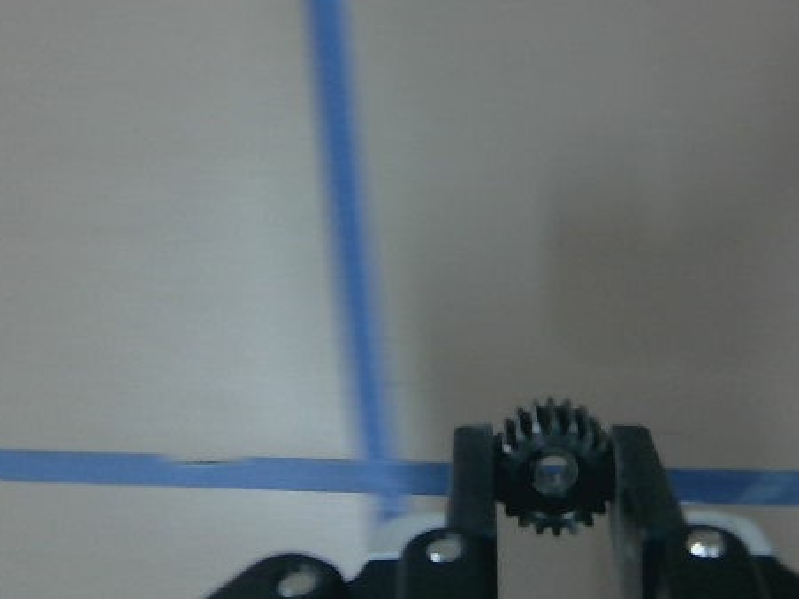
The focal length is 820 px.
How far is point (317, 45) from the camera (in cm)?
22.1
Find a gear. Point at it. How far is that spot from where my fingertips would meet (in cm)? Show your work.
Where the fingertips would meet: at (550, 476), depth ~ 16.0 cm
Gear: at (550, 449), depth ~ 15.2 cm
Ahead = object depth - fingertip depth = 15.2 - 16.0 = -0.8 cm
Right of the fingertips ~ -0.1 cm
Down from the fingertips ~ -0.8 cm
Total distance = sqrt(ahead**2 + right**2 + down**2) = sqrt((-0.8)**2 + (-0.1)**2 + (-0.8)**2) = 1.1 cm
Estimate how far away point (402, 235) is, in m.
0.226
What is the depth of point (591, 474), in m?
0.151
